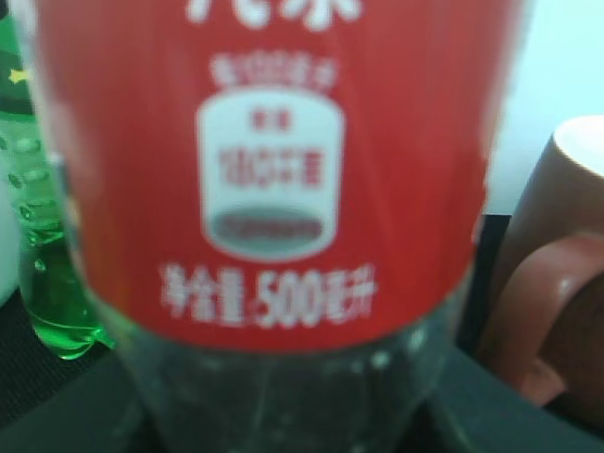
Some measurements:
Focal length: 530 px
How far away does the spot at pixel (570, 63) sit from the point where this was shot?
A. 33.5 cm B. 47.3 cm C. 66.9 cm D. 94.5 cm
A. 33.5 cm
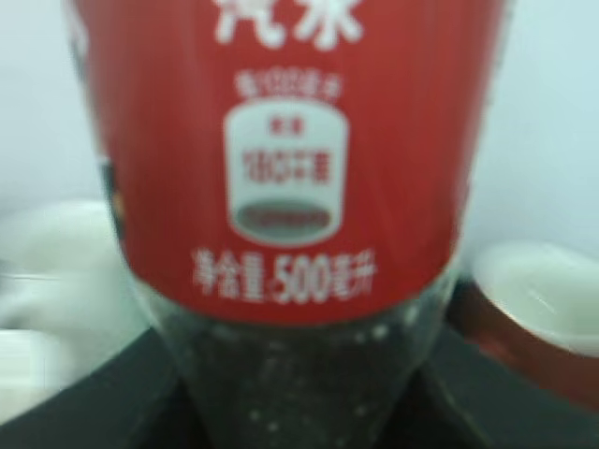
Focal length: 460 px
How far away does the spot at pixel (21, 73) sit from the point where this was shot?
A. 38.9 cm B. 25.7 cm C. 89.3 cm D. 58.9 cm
A. 38.9 cm
